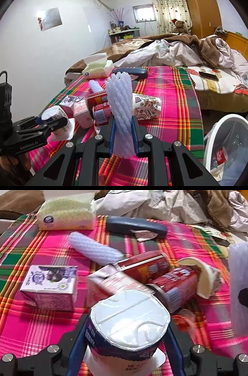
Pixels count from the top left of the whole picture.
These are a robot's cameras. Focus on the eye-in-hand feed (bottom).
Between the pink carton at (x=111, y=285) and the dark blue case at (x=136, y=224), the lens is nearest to the pink carton.
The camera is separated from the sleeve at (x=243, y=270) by 13.8 cm.
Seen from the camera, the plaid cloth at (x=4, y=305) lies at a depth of 18.6 cm.
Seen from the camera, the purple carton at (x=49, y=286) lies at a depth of 18.3 cm.
